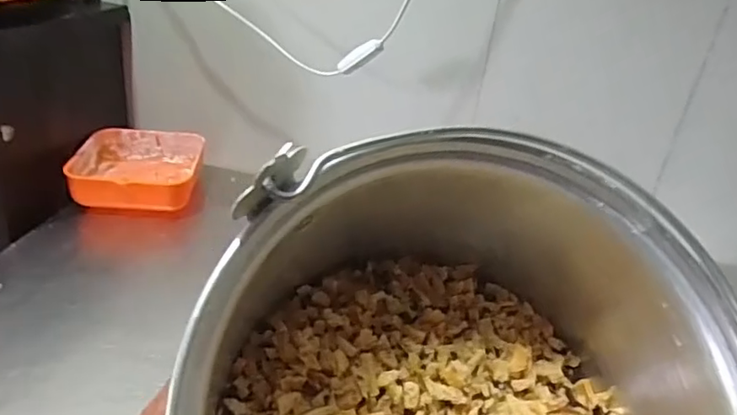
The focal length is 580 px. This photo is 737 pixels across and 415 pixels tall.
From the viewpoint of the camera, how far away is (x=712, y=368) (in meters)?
0.308

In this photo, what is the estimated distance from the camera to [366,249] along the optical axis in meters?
0.411

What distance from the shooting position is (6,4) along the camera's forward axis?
64.8 centimetres

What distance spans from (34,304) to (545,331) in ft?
1.601

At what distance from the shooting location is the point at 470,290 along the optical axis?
408mm

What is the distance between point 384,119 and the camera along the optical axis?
796 millimetres

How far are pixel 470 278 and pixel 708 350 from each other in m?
0.154

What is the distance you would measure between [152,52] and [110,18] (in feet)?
0.240

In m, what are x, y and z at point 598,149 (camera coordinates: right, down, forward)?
(0.309, -0.078, 0.785)

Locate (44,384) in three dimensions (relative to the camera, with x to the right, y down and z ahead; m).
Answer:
(-0.287, 0.156, 0.516)

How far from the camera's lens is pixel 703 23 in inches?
26.57

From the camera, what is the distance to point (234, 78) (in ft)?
2.746

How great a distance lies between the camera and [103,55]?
81.8cm

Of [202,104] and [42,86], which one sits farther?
[202,104]

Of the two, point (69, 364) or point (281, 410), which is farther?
point (69, 364)

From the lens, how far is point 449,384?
352 mm

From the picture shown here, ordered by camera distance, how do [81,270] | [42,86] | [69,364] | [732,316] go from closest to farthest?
[732,316]
[69,364]
[81,270]
[42,86]

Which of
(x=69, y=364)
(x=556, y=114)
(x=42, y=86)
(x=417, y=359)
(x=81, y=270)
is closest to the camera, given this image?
(x=417, y=359)

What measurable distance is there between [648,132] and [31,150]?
0.765 metres

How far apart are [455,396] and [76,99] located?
0.663 metres

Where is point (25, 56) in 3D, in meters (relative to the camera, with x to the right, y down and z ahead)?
(-0.399, -0.175, 0.679)

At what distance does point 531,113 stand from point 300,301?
20.59 inches

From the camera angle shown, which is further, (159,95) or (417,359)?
(159,95)
